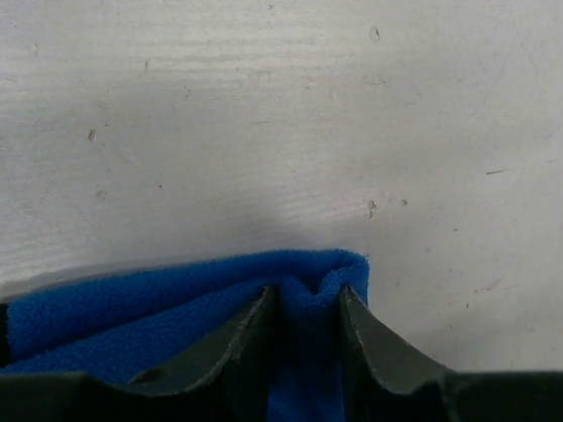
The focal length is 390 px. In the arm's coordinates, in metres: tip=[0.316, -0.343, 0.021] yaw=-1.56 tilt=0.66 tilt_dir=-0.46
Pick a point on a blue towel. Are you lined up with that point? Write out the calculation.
Blue towel: pixel (113, 327)
Spot straight below the gripper: (307, 290)
Error right in the image ~ -0.066 m
Error up in the image ~ -0.002 m
Image right, in the arm's axes = (cos(yaw), sin(yaw)) = (cos(-1.56), sin(-1.56)) = (0.011, -1.000)
Image up, in the arm's axes = (-sin(yaw), cos(yaw)) = (1.000, 0.011)
Move = error right * image right + error up * image up = -0.066 * (0.011, -1.000) + (-0.002) * (1.000, 0.011) = (-0.003, 0.066) m
New position = tip + move = (0.316, -0.343) + (-0.003, 0.066) = (0.313, -0.277) m
Distance to move = sqrt((-0.003)**2 + 0.066**2) = 0.066 m
Lined up (within 0.02 m)? 0.066 >= 0.02, so no
